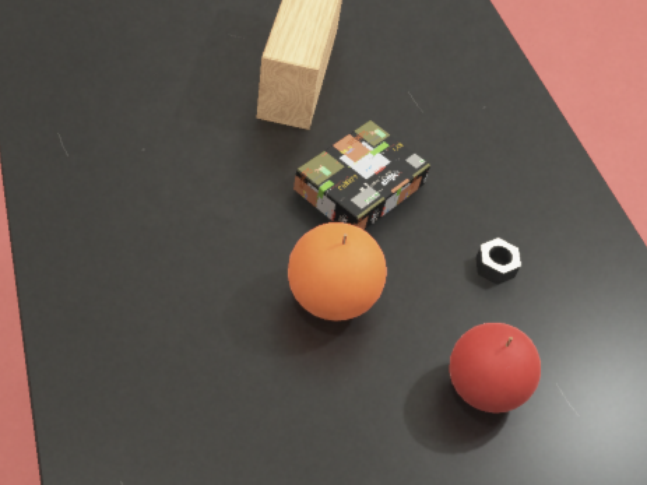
**Estimate how far from the lens the block at (301, 45) is.**
about 30.5 inches

**Determine the distance from the nut at (500, 253) to the box at (361, 176).**
about 5.3 inches

**Along the viewing direction, how far away is the nut at (500, 253)?**
about 29.2 inches

**What's the z-distance of the point at (452, 16) from the camera?**
about 37.5 inches

**Distance from camera: which is greater, the point at (495, 291) or the point at (510, 345)?**
the point at (495, 291)

**what depth is the point at (371, 194) at**
about 29.1 inches

**distance from camera to the box at (361, 176)?**
about 29.5 inches

**Say the depth of the point at (327, 13).**
about 31.8 inches

